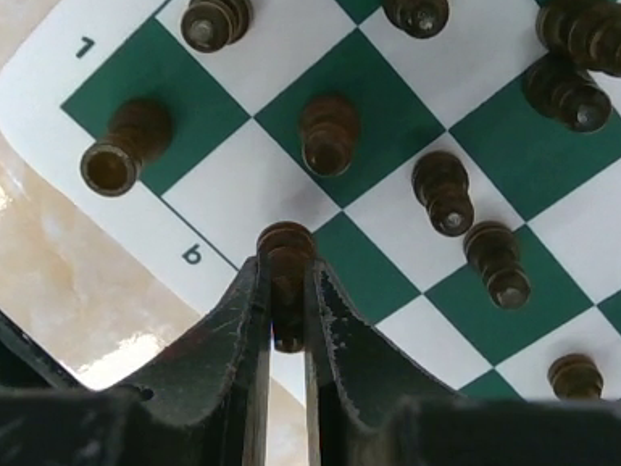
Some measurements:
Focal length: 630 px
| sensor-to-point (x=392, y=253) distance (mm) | 188 |
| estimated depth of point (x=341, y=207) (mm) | 182 |
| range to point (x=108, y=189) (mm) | 148 |
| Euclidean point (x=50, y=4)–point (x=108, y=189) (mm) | 54 |
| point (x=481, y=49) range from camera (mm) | 159 |
